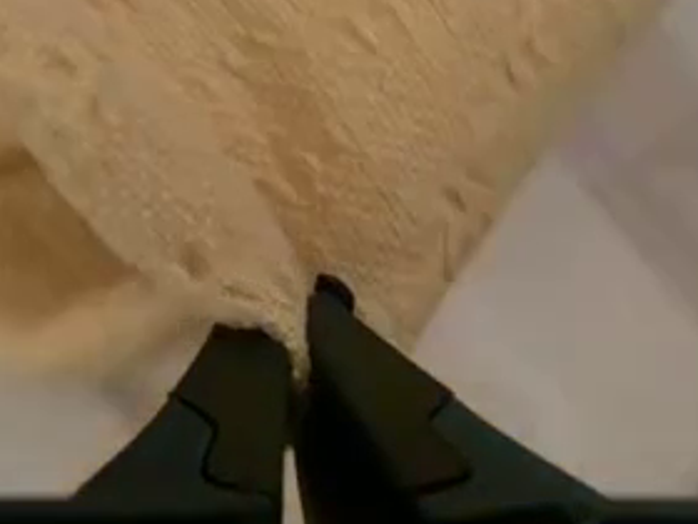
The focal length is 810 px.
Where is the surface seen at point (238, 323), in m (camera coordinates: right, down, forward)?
(-0.013, 0.007, 0.091)

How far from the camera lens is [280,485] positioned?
6.1cm

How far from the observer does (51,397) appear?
21.1 cm

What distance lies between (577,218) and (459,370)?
2.04 inches

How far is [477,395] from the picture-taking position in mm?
233

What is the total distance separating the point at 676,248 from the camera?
23.7 cm

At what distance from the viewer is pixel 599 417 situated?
0.790ft

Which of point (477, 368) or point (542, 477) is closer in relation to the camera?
point (542, 477)

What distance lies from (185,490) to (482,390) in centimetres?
18.3

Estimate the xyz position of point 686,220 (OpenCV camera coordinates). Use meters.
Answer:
(0.090, -0.012, 0.236)

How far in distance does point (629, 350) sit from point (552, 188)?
5.0 cm

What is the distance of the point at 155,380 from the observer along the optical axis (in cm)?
21.6

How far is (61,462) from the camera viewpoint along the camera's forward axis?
0.703ft

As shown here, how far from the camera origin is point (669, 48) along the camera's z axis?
22.7cm

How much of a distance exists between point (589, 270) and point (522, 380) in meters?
0.04

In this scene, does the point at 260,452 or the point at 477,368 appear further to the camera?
the point at 477,368

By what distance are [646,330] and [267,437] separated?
19.3 cm

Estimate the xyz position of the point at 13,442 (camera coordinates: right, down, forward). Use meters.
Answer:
(-0.091, 0.049, 0.211)

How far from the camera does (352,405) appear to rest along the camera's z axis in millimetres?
76
